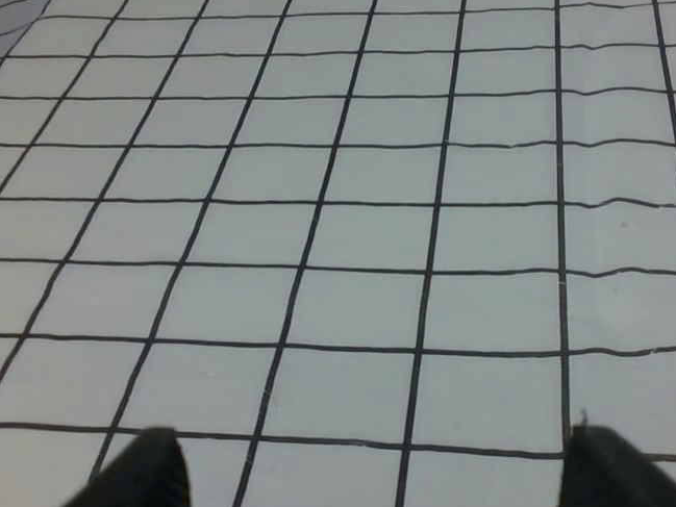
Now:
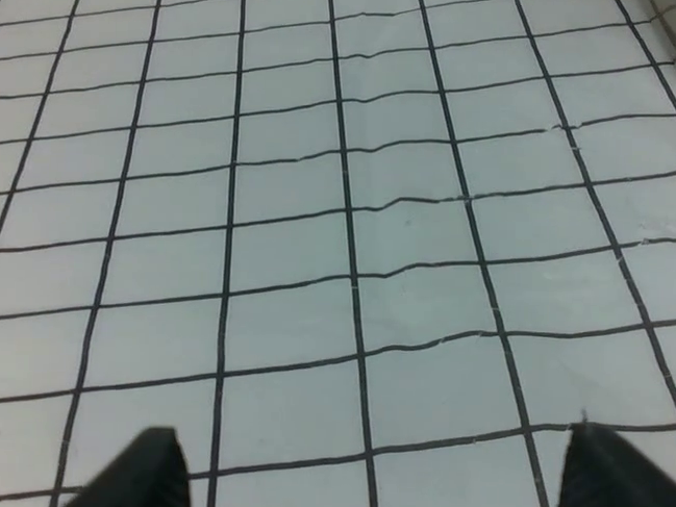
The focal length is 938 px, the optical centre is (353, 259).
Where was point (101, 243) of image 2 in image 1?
[310, 205]
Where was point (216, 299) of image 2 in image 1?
[418, 276]
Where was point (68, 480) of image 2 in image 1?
[267, 429]
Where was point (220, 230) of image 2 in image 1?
[427, 208]
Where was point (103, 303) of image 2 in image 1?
[309, 264]
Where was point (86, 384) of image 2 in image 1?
[289, 340]
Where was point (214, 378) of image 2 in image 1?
[412, 353]
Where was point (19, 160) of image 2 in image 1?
[238, 117]
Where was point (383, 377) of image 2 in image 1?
[587, 379]
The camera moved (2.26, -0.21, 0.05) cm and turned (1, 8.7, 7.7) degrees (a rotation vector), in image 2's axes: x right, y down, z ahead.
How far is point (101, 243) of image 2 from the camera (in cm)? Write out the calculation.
In image 1: (310, 205)
Lens distortion: small
Without the rotation = (310, 205) rotated by (-1, -8.7, -7.7) degrees = (160, 237)
Shift in x = 160 − 101 = 59 px
Pixels from centre = 160 − 353 = -193 px
Depth = (focal length × move right − pixels from centre × move ahead) ÷ shift = (938 × 2.26 − (-193) × 0.05) ÷ 59 = (2119.88 − (-9.65)) ÷ 59 = 2129.53 ÷ 59 = 36.1 cm
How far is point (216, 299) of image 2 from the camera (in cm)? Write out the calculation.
In image 1: (418, 276)
Lens distortion: small
Without the rotation = (418, 276) rotated by (-1, -8.7, -7.7) degrees = (279, 293)
Shift in x = 279 − 216 = 63 px
Pixels from centre = 279 − 353 = -74 px
Depth = (focal length × move right − pixels from centre × move ahead) ÷ shift = (938 × 2.26 − (-74) × 0.05) ÷ 63 = (2119.88 − (-3.7)) ÷ 63 = 2123.58 ÷ 63 = 33.7 cm
